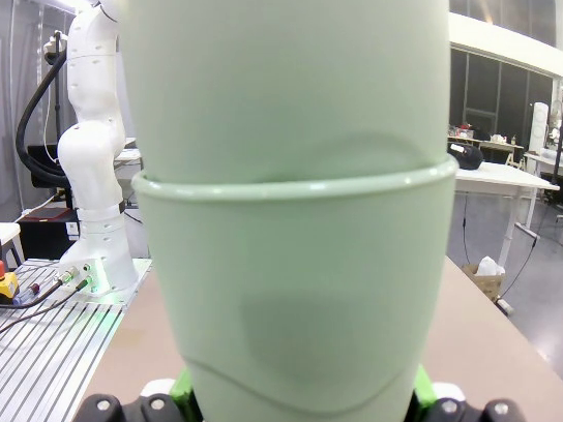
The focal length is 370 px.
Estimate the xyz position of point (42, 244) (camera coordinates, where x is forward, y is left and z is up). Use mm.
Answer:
(2095, 1577, -200)

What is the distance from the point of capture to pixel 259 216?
0.061 metres

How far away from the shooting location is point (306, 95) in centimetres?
5.7

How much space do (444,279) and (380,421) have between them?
640 millimetres

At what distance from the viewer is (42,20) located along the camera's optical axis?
144.05 inches

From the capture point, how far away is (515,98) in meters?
5.686

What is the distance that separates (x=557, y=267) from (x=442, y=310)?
10.683 ft

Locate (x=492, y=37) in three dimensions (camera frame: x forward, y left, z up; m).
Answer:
(5.281, -3.664, 3.092)

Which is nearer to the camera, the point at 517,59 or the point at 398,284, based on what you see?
the point at 398,284

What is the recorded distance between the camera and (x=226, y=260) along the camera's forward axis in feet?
0.215

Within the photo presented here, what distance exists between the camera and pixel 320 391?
2.90 inches

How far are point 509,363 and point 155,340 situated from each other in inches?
19.08

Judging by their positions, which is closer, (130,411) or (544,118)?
(130,411)

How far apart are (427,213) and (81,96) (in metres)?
0.799

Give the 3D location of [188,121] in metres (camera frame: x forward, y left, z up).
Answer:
(0.061, 0.016, 0.015)

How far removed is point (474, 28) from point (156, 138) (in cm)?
692.9

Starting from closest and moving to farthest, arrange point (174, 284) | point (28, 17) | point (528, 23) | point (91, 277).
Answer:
point (174, 284)
point (91, 277)
point (28, 17)
point (528, 23)

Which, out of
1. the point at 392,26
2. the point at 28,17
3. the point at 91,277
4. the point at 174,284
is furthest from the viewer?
the point at 28,17

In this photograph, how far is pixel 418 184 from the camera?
6.3cm

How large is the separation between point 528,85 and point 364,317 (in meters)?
7.558

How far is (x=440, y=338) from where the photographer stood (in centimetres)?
47.5

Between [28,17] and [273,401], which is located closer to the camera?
[273,401]

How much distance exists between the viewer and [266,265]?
64 millimetres
